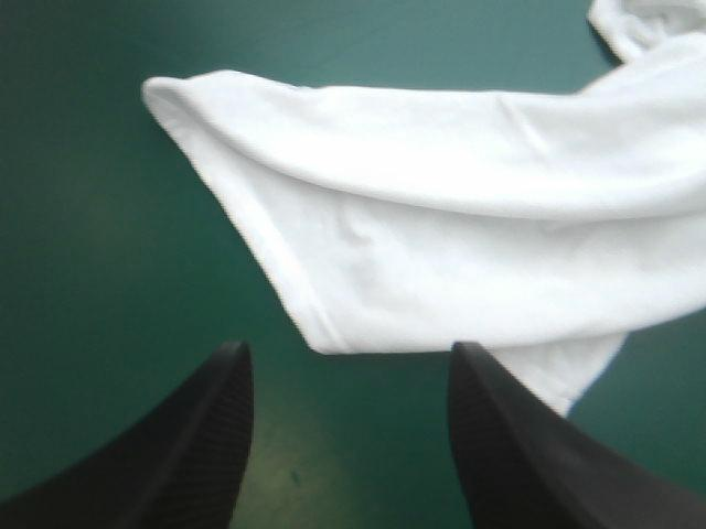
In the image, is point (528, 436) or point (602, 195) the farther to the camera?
point (602, 195)

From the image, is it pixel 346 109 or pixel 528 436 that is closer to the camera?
pixel 528 436

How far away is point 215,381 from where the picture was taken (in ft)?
0.315

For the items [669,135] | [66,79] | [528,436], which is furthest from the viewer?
[66,79]

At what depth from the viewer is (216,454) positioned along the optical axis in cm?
9.3

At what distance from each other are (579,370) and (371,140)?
17.2cm

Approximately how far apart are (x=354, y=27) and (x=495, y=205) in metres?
0.142

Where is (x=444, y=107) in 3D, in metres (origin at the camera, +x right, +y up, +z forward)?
(0.055, 0.076, 0.318)

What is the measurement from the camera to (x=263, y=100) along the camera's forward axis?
1.072 feet

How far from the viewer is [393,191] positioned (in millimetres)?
313

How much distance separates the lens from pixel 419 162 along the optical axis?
0.319 metres

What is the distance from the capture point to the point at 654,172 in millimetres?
297

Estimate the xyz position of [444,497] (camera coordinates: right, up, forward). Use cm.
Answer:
(5.2, -14.4, 30.3)

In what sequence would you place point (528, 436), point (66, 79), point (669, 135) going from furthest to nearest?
point (66, 79)
point (669, 135)
point (528, 436)

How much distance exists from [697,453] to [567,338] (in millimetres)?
84

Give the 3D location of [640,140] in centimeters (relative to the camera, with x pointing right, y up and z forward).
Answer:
(15.9, 5.3, 30.0)

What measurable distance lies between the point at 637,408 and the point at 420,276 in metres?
0.131

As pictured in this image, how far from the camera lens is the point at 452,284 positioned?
0.307 metres

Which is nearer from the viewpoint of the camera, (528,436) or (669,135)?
(528,436)

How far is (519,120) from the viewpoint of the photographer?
31.1cm

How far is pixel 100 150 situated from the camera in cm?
36.6

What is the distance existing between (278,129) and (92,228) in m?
0.143

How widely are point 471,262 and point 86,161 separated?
259 mm
